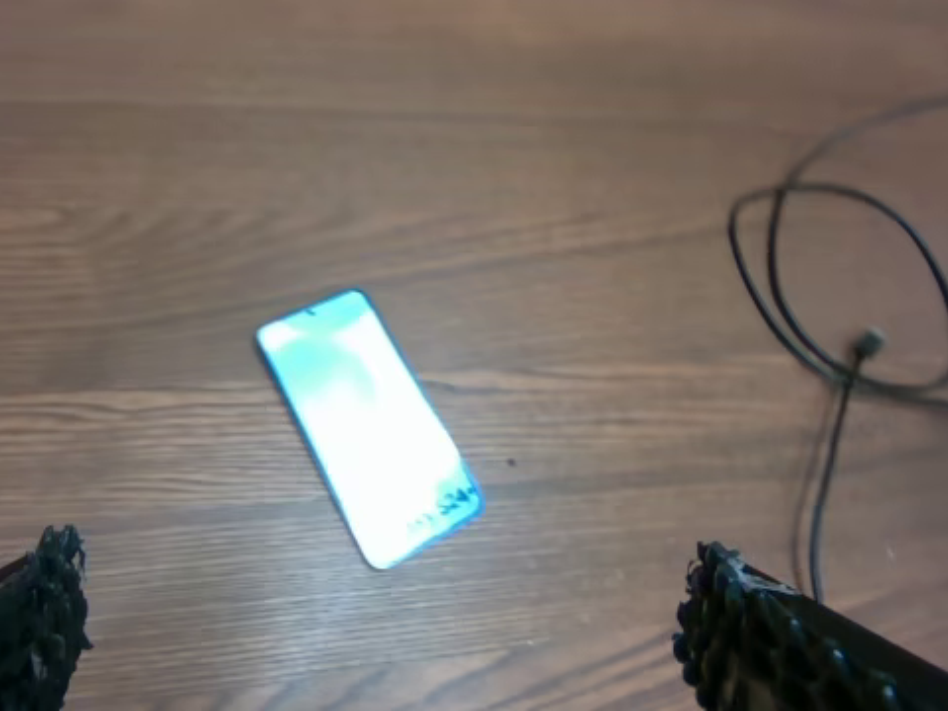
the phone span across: 2.9 in
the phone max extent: 6.2 in
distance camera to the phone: 14.4 in
